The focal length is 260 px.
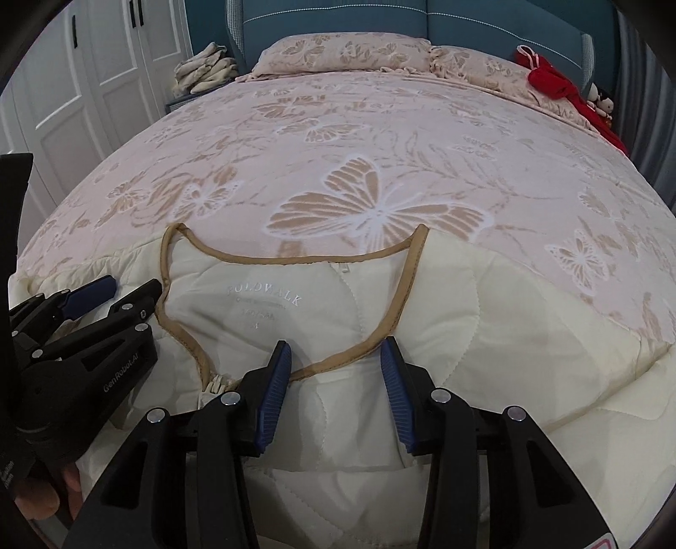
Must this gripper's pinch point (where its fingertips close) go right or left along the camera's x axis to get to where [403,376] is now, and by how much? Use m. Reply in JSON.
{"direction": "right", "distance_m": 0.021}

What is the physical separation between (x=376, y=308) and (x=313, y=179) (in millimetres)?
128

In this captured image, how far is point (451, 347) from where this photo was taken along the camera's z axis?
110mm

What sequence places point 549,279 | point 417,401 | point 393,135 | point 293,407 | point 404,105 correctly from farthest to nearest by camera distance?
point 404,105 → point 393,135 → point 549,279 → point 293,407 → point 417,401

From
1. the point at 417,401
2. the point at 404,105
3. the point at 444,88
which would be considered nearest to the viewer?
the point at 417,401

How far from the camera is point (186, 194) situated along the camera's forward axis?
20.7 centimetres

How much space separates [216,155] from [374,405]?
0.985 ft

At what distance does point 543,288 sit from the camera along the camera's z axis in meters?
0.12

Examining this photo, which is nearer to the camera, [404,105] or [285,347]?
[285,347]

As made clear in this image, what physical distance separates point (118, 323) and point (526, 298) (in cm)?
21.4

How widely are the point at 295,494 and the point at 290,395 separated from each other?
0.142ft

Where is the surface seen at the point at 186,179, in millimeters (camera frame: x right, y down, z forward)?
(-162, -111, 228)

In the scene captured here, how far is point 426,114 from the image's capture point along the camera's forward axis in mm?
322

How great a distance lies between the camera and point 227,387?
0.338 feet

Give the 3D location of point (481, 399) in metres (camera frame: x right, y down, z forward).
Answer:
(0.061, 0.050, 0.094)

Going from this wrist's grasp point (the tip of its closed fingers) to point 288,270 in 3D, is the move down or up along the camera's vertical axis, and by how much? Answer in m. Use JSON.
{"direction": "up", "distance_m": 0.044}

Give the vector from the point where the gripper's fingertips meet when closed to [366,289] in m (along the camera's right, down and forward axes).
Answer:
(0.013, -0.034, 0.003)

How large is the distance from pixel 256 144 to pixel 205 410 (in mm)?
287

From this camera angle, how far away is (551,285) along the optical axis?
0.405 feet

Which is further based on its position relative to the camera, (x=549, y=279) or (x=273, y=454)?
(x=549, y=279)

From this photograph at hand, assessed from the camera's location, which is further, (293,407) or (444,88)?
(444,88)

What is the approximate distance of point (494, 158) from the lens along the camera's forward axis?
0.23 meters

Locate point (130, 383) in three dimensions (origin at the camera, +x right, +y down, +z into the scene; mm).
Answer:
(-87, 41, 77)

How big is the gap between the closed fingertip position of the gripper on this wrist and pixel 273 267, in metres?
0.06

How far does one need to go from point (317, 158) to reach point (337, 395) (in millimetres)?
206

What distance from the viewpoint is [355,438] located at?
3.52 inches

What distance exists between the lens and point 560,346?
4.01 inches
